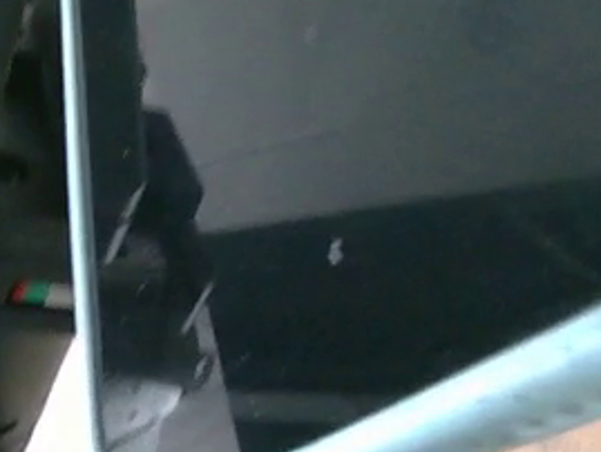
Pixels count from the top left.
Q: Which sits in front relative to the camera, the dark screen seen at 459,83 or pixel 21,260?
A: The dark screen seen at 459,83.
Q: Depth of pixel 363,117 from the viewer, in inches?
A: ~2.7 in.
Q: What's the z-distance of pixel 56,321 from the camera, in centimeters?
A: ~14.5 cm.
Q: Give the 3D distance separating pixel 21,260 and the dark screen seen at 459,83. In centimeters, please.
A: ~9.4 cm.
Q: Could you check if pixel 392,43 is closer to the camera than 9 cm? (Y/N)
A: Y.
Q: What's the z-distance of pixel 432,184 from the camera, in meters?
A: ~0.062 m.
